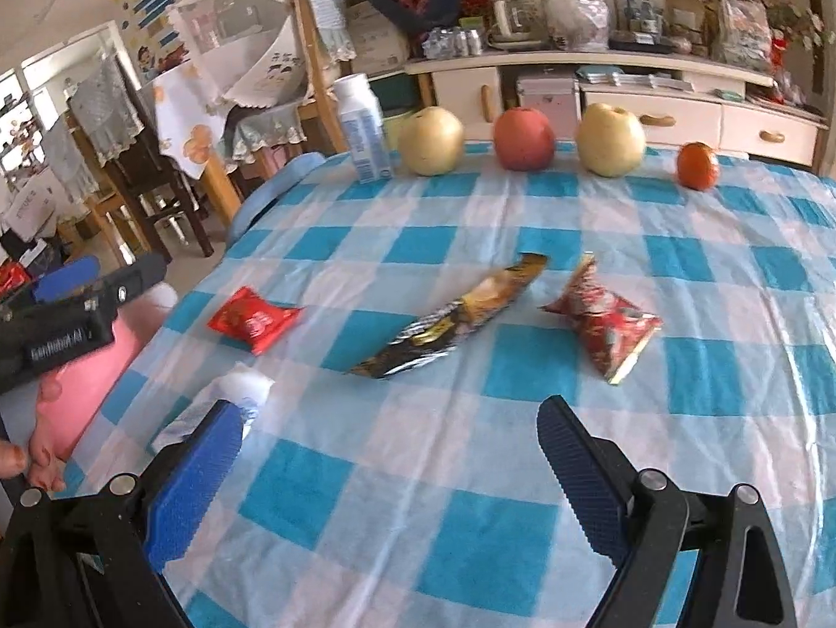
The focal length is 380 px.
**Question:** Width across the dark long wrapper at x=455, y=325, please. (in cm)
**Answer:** 2.4 cm.

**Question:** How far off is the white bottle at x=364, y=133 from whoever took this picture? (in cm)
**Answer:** 42.1 cm.

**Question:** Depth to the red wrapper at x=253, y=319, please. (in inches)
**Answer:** 10.9 in.

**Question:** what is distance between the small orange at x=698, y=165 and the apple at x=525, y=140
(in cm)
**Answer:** 19.4 cm.

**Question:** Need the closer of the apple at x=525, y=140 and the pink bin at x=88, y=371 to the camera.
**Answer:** The pink bin.

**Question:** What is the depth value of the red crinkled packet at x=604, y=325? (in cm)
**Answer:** 19.4 cm.

